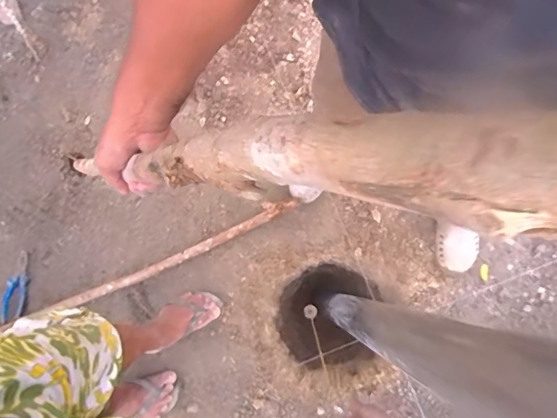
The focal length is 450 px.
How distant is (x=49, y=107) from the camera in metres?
1.462

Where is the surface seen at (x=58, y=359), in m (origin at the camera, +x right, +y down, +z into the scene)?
(-0.293, 0.201, 0.616)

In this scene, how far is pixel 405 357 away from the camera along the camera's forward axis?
0.556 meters

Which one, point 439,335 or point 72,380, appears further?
point 72,380

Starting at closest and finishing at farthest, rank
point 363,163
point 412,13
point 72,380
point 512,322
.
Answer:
point 363,163
point 412,13
point 72,380
point 512,322

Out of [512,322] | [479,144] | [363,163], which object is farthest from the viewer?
[512,322]

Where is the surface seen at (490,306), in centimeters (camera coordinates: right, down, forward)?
(56.2, 25.7, 118.8)

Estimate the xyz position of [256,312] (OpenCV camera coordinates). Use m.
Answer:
(-0.060, 0.286, 1.258)

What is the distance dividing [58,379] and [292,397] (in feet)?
2.311

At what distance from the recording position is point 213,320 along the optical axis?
1214mm

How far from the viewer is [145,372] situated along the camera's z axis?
47.89 inches

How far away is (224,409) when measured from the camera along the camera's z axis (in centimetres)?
118.3

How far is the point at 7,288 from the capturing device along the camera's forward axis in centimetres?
127.8

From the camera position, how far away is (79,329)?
28.71 inches

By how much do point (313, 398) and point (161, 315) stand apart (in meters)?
0.462

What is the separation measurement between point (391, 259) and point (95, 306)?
2.734 ft

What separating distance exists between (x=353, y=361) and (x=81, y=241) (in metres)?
0.887

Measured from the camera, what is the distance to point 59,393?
0.588m

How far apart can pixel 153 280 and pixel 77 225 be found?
0.946 ft

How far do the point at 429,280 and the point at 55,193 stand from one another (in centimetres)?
112.2

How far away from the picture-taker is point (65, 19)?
1560 millimetres

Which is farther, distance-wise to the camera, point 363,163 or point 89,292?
point 89,292
